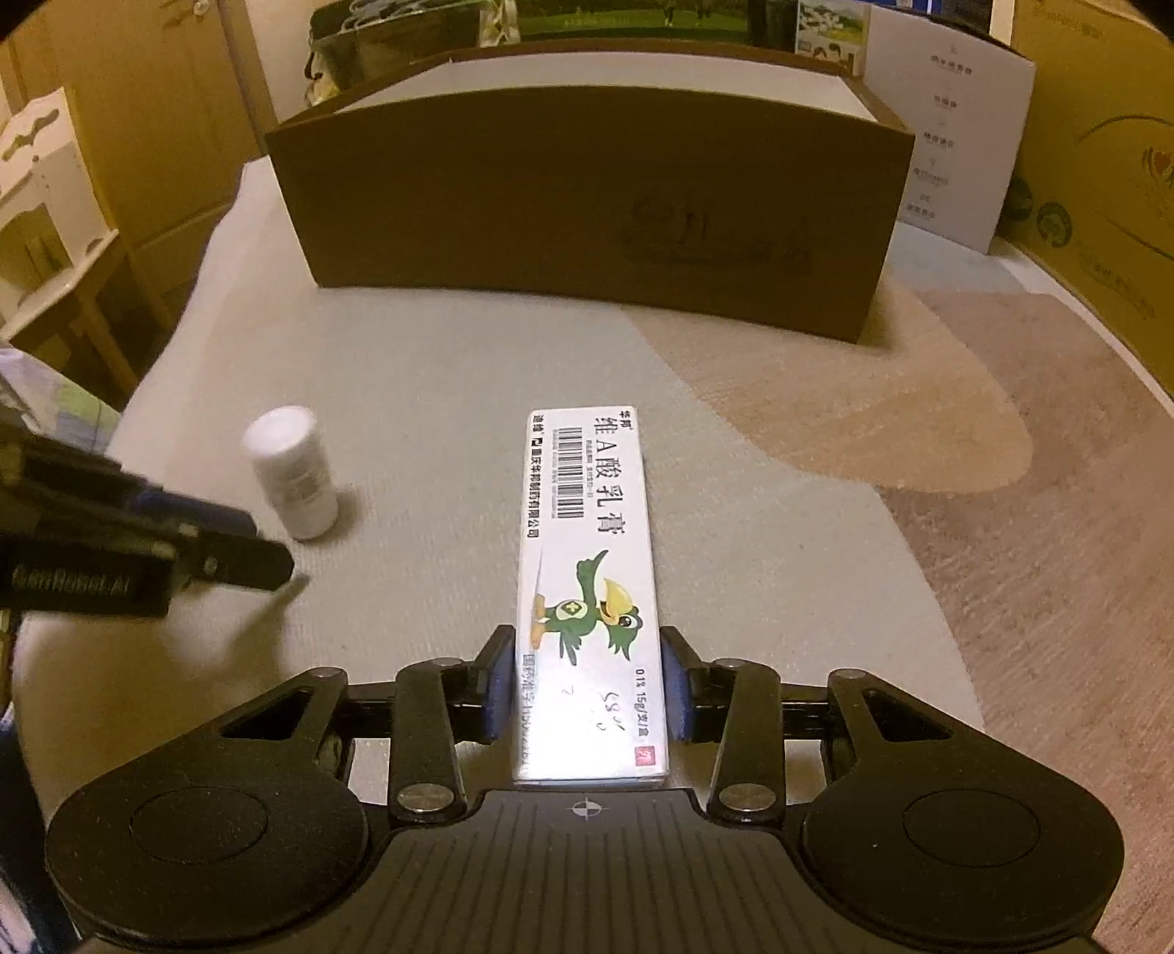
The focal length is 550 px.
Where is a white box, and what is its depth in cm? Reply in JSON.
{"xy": [588, 723], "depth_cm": 11.6}
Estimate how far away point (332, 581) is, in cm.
18.8
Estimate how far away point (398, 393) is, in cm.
24.7
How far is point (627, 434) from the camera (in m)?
0.17
